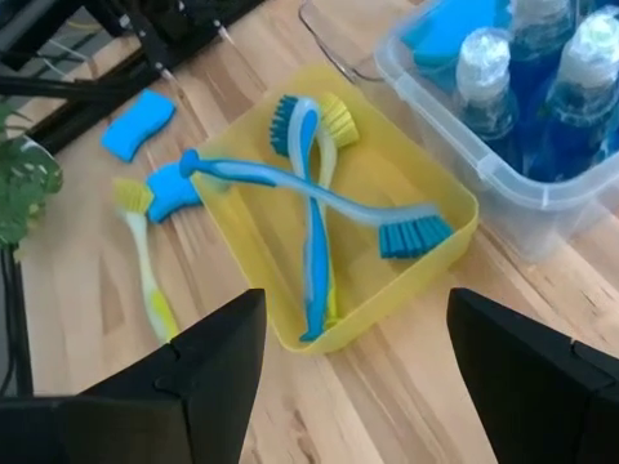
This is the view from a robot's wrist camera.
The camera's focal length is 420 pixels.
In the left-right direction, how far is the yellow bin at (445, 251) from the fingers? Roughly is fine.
To be in line with the yellow bin at (445, 251), the fingertips should slide 8 cm to the right.
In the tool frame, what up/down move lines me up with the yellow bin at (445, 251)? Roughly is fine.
The up/down move of the end effector in its own frame that lines it up with the yellow bin at (445, 251) is 8 cm down.
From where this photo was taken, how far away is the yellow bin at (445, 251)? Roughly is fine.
From the look of it, the yellow bin at (445, 251) is 33 cm from the camera.
